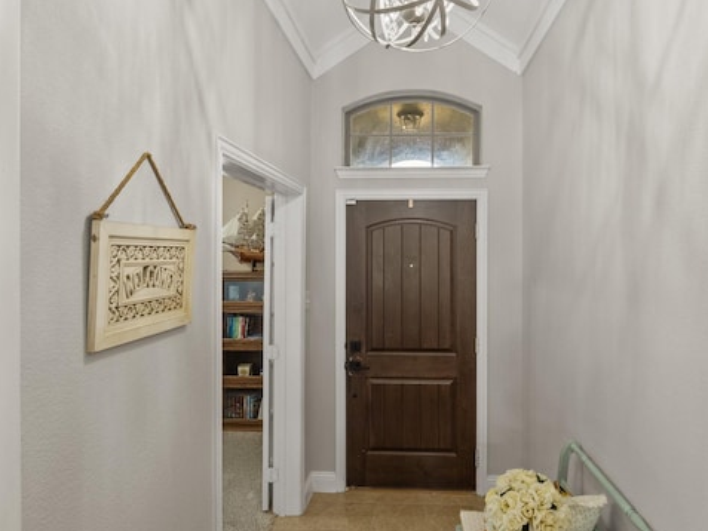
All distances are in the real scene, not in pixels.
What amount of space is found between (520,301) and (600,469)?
5.68 feet

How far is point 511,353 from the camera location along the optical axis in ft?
11.7

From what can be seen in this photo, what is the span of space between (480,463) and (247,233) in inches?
118

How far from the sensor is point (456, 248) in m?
3.62

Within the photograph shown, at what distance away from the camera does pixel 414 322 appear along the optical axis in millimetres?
3663

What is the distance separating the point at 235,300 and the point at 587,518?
13.1 feet

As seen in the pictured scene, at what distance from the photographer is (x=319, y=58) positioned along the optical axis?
368cm

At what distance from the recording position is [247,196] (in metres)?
5.43

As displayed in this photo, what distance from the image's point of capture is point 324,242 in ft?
12.1

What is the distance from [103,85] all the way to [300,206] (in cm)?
210

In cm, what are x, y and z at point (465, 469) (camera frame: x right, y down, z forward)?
(76, 139, 365)

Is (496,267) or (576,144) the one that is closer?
(576,144)

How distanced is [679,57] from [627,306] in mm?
776

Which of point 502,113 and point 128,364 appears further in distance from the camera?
point 502,113

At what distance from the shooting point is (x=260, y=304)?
5126 millimetres

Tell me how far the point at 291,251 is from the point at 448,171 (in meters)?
1.17

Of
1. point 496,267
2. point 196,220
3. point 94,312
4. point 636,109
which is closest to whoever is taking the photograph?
point 94,312

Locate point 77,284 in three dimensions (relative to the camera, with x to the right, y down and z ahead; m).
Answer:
(-0.62, 0.04, 1.27)

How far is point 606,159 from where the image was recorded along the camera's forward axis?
1893mm

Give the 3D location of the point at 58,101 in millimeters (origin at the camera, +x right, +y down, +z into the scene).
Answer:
(-623, -348, 1196)

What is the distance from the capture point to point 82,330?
1.28 meters

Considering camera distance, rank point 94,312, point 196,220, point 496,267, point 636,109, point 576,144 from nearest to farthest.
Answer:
point 94,312, point 636,109, point 196,220, point 576,144, point 496,267

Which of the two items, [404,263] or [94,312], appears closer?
[94,312]
